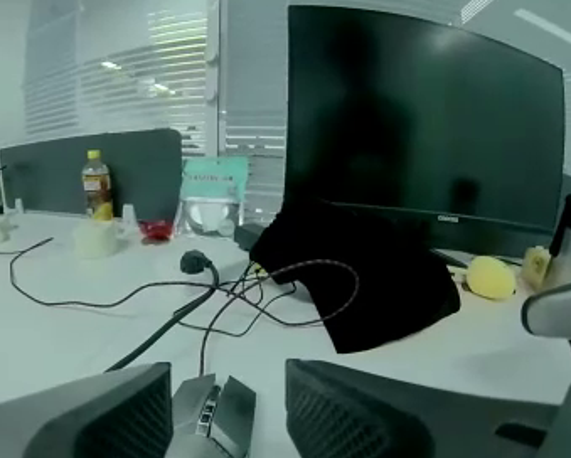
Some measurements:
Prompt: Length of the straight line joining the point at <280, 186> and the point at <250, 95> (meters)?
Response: Around 0.228 m, point to point.

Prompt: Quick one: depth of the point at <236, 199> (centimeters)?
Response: Around 57.2 cm.

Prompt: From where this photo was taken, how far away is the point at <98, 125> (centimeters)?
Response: About 59.4 cm.

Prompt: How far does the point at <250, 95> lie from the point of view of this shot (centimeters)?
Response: Depth: 56.2 cm.

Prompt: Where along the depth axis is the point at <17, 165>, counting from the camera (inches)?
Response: 22.4 in from the camera.

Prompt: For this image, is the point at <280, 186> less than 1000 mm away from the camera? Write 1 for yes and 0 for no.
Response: 1

